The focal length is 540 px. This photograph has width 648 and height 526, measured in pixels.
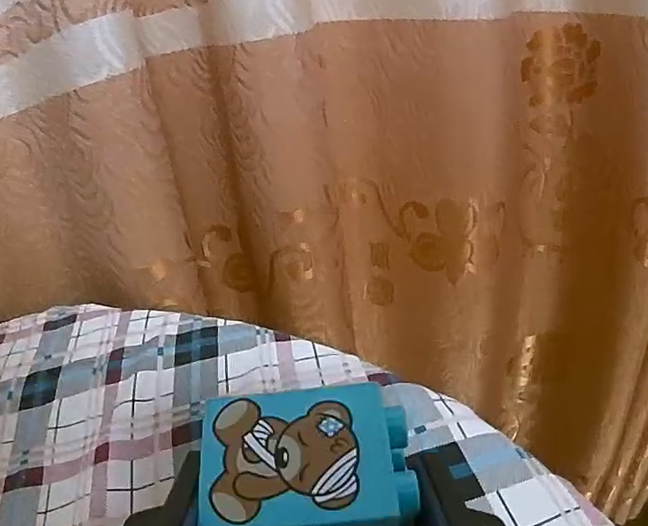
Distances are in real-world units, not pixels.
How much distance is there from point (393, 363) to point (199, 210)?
0.26 m

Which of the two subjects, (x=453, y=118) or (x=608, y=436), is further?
(x=608, y=436)

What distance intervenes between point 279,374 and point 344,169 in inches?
9.65

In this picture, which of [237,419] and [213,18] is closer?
[237,419]

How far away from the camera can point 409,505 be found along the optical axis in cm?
9.5

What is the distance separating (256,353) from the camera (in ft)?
0.77

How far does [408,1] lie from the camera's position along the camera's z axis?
36.4 cm

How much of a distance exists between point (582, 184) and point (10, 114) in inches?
18.98

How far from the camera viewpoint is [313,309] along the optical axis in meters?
0.39

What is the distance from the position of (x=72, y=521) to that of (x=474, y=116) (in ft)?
1.25

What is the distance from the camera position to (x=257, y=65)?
1.016ft

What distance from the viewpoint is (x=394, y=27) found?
1.237 ft

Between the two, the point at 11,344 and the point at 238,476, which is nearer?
the point at 238,476

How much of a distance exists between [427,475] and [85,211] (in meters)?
0.27

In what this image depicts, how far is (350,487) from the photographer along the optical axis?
94mm

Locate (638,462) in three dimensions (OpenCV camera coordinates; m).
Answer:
(0.409, 0.244, 0.579)

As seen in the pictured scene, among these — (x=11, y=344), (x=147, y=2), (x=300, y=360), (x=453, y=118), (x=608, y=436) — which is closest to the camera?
(x=300, y=360)

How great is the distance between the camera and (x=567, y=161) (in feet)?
1.60

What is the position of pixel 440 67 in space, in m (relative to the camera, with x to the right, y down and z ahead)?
(0.087, -0.149, 0.386)

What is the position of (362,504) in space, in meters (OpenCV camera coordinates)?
(0.007, 0.044, 0.091)

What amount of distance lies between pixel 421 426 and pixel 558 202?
396 millimetres

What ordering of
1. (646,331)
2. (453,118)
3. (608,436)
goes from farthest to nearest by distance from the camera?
(608,436) → (646,331) → (453,118)

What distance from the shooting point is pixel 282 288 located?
0.38 metres
